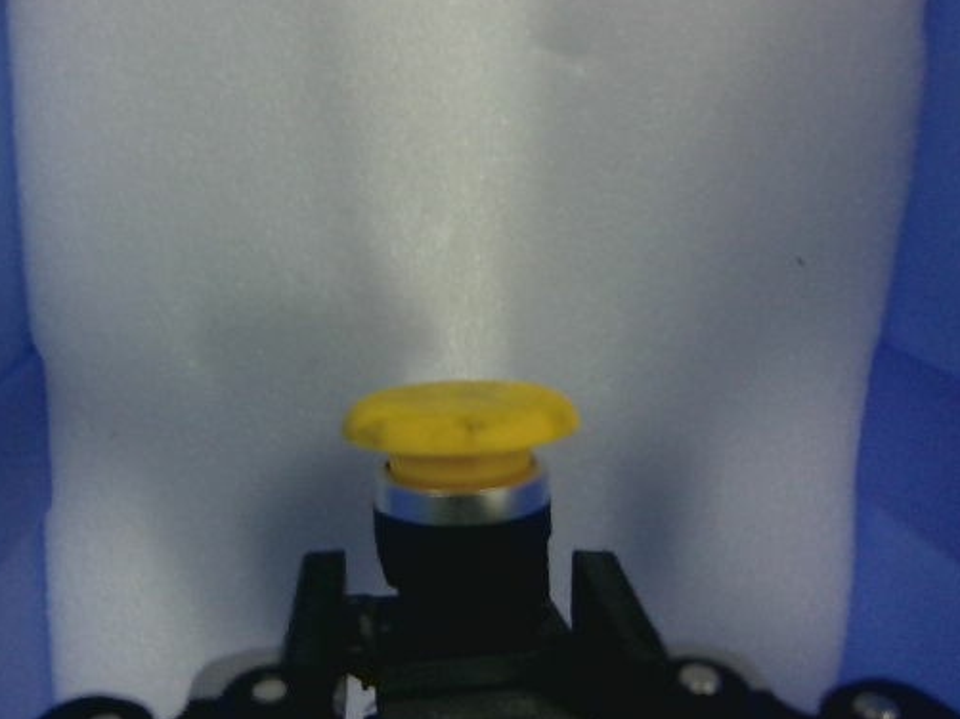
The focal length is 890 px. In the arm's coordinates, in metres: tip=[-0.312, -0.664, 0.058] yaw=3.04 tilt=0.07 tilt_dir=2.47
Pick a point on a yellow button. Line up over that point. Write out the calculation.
Yellow button: at (450, 435)
Where the gripper would land: (457, 603)
Error right in the picture: about -0.001 m
Error up in the picture: about 0.032 m
Picture right, in the arm's axes = (cos(yaw), sin(yaw)) = (cos(3.04), sin(3.04)) = (-0.995, 0.101)
Picture up, in the arm's axes = (-sin(yaw), cos(yaw)) = (-0.101, -0.995)
Move = error right * picture right + error up * picture up = -0.001 * (-0.995, 0.101) + 0.032 * (-0.101, -0.995) = (-0.002, -0.032) m
Goal = tip + move = (-0.312, -0.664) + (-0.002, -0.032) = (-0.314, -0.696) m
Length of the move = sqrt((-0.002)^2 + (-0.032)^2) = 0.032 m
Lined up to begin with (within 0.02 m)? 0.032 >= 0.02, so no
